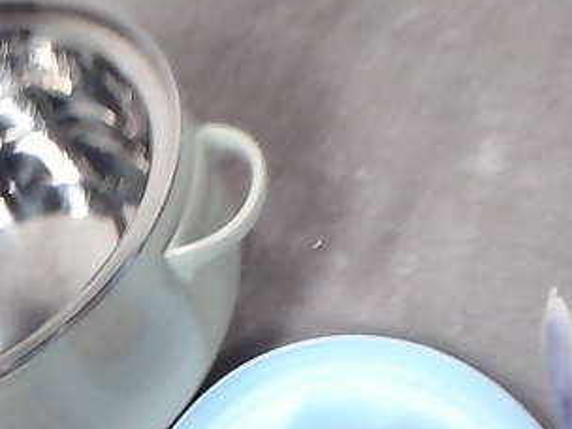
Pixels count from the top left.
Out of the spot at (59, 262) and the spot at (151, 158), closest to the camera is the spot at (151, 158).
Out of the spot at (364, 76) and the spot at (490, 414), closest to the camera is the spot at (490, 414).
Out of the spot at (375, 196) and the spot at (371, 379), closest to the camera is the spot at (371, 379).
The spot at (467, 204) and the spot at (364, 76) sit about 12.3cm from each other.
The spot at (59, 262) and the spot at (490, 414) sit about 25.2cm from each other.
